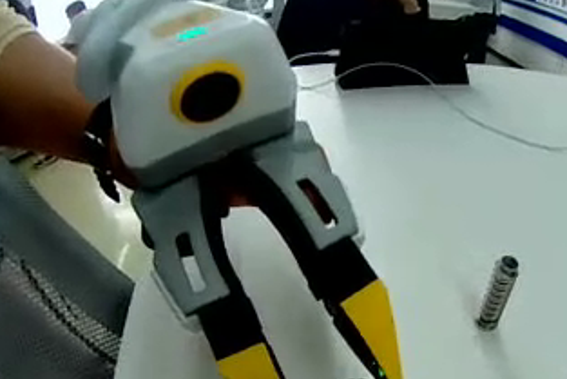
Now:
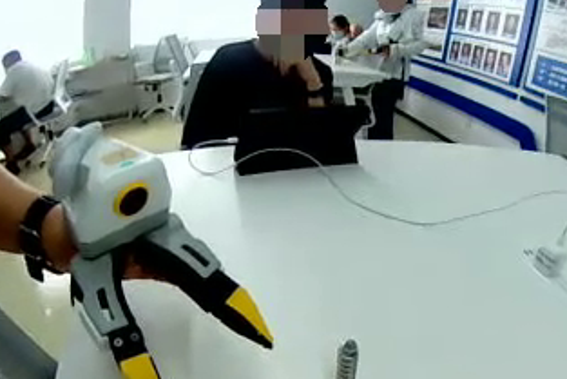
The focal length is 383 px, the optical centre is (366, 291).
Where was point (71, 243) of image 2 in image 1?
moved
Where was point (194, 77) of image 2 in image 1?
[279, 4]
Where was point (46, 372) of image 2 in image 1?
[121, 293]
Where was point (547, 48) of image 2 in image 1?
out of view
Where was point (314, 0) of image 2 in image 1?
out of view
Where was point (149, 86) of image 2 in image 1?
hidden
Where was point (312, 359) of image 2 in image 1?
[448, 282]
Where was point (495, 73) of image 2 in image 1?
out of view
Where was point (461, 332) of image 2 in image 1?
out of view
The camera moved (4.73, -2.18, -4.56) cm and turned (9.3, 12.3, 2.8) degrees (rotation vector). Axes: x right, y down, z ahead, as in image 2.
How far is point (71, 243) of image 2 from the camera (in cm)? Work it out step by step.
Same point in image 1: it moved, so can't triangulate
Depth ≈ 22.0 cm
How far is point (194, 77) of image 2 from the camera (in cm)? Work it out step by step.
Same point in image 1: (279, 4)
Lens distortion: too large to triangulate
Depth ≈ 105.8 cm
